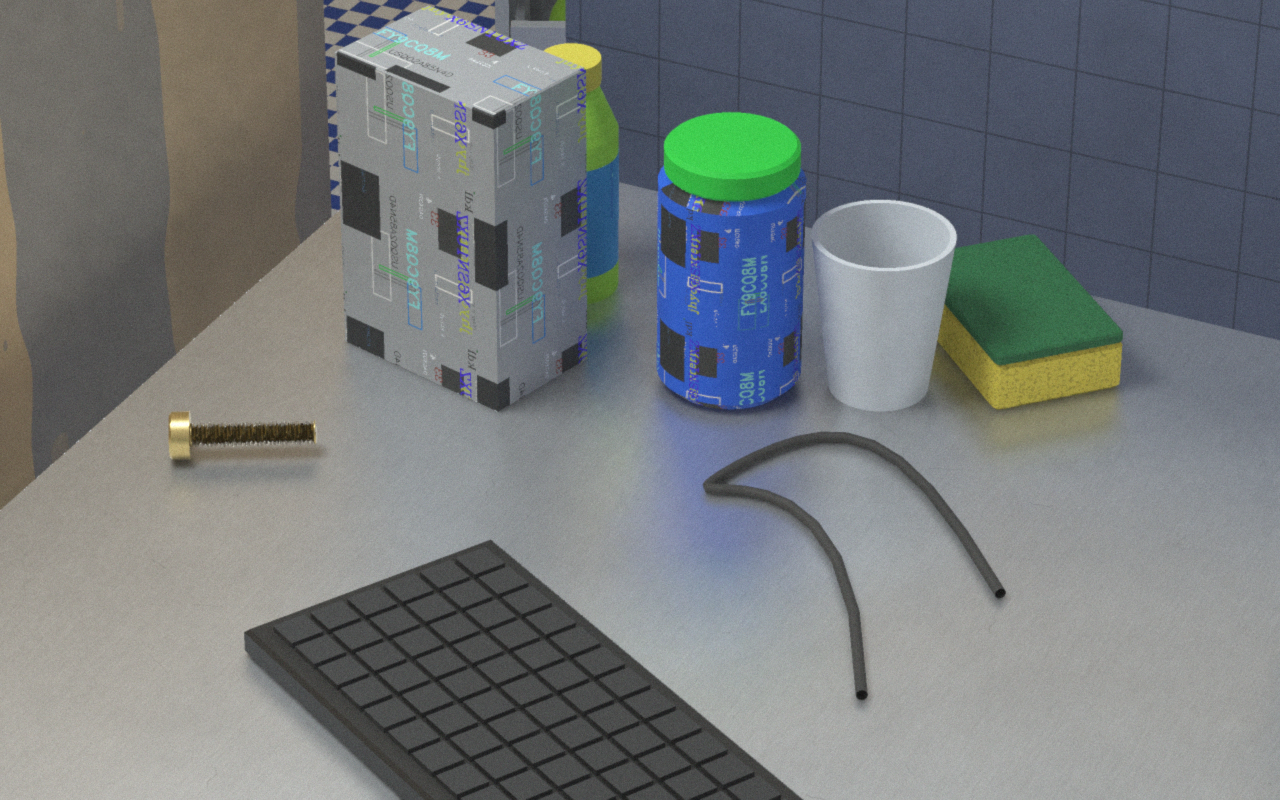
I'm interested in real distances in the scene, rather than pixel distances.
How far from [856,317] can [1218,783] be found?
1.087 feet

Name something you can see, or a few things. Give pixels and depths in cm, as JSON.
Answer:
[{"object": "jar", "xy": [730, 260], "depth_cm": 204.0}, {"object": "sponge", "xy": [1026, 325], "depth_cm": 209.7}]

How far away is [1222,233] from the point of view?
2360 millimetres

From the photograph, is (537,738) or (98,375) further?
(98,375)

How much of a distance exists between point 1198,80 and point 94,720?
0.763m

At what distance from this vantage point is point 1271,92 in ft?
7.562

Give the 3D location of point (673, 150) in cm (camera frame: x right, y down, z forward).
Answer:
(1.6, -11.7, 204.0)

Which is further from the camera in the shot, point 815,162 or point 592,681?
point 815,162

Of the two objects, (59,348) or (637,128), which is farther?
(637,128)

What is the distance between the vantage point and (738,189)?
79.67 inches

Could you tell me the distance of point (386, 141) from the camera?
2.060 meters

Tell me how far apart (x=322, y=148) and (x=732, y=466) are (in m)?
0.431

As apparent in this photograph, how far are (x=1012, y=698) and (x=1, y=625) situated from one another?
449mm

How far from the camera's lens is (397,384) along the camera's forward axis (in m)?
2.109

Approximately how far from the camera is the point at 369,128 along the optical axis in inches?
81.27

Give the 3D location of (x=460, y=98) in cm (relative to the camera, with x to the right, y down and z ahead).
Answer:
(-8.3, -14.0, 201.7)

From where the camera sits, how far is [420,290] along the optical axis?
2.088 meters

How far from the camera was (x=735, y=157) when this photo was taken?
203.5 centimetres
